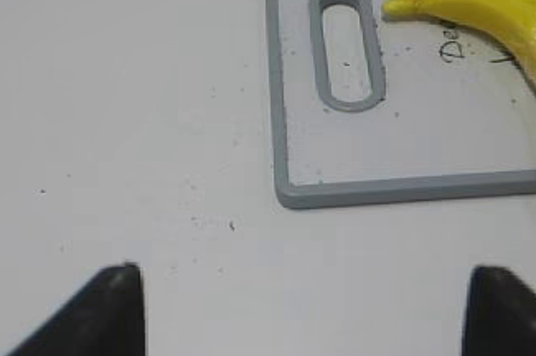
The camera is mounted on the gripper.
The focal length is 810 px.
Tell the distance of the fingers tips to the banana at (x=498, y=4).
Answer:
The straight-line distance between the gripper tips and the banana at (x=498, y=4) is 38.6 centimetres.
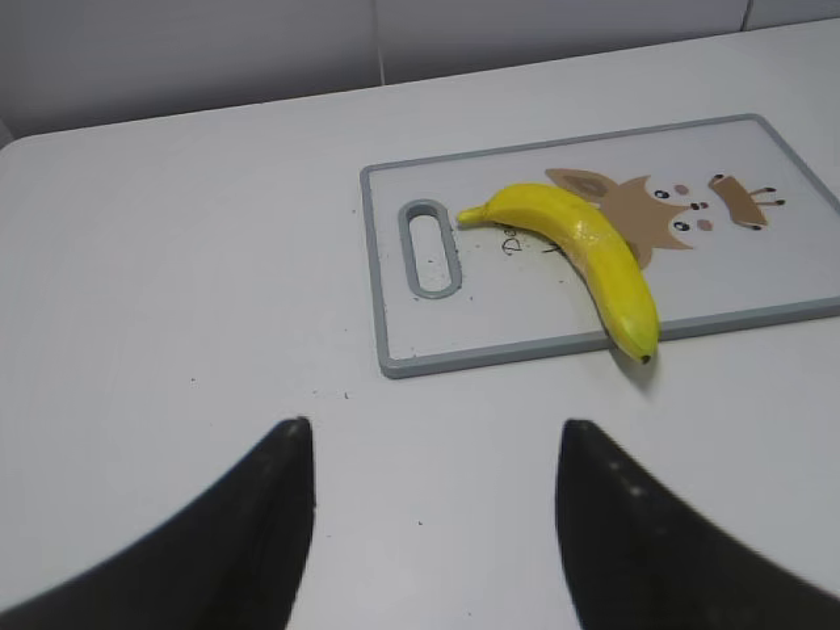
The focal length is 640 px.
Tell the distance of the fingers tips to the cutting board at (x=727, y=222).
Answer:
The straight-line distance between the gripper tips and the cutting board at (x=727, y=222) is 44.9 centimetres.
